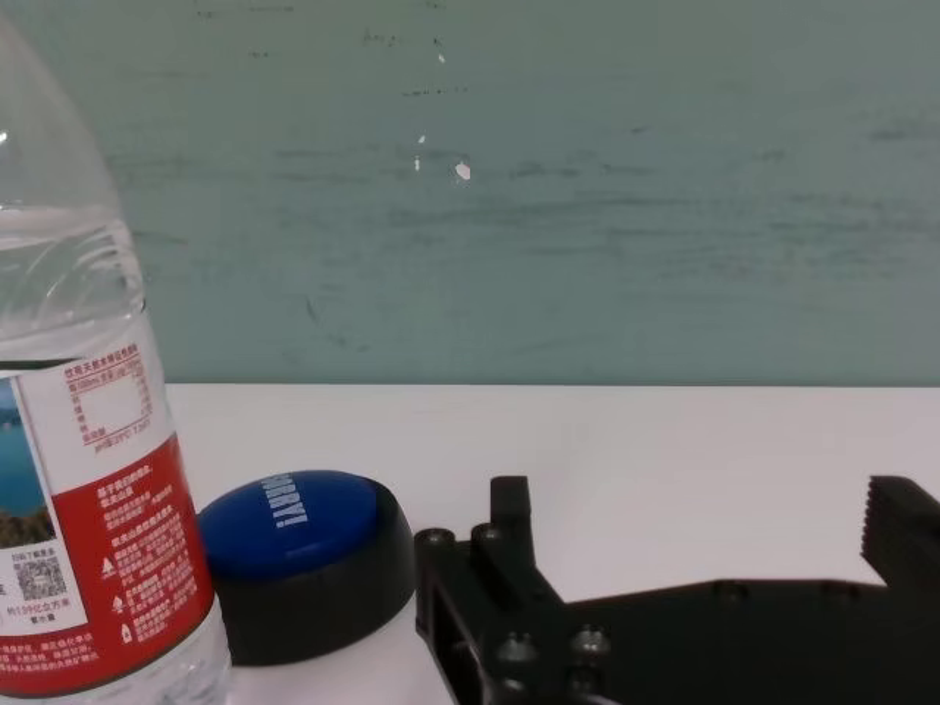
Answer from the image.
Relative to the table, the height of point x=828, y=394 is 0 inches.
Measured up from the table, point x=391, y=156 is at 5 inches.
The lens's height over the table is 7 inches.
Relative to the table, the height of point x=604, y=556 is 0 inches.
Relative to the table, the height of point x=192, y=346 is 1 inch.
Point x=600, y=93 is 6 inches above the table.
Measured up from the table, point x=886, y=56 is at 6 inches.
